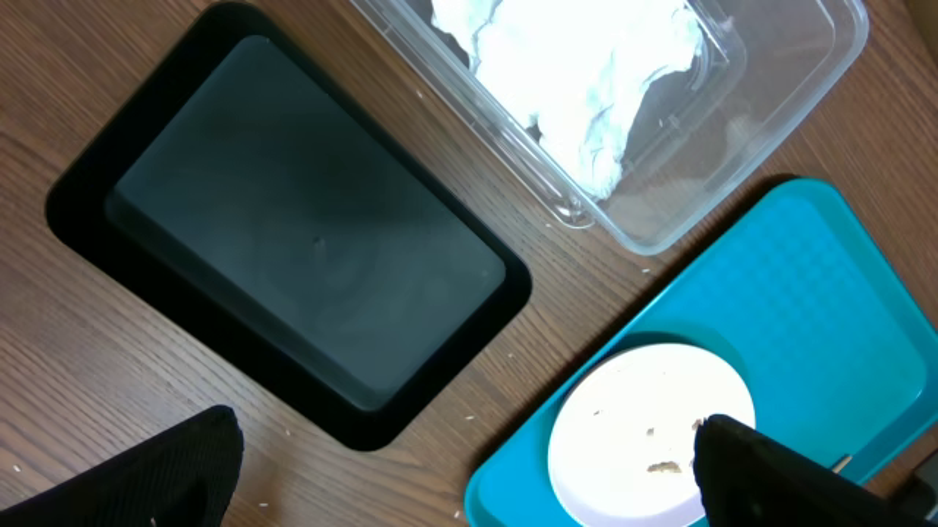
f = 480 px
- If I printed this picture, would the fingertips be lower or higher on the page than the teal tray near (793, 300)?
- Lower
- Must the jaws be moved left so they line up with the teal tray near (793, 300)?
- No
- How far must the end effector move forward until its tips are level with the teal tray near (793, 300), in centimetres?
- 29.1 centimetres
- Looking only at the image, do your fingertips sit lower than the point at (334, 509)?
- No
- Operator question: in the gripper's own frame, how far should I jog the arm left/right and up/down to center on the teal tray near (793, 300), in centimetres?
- 28.4 centimetres to the right, then 13.9 centimetres down
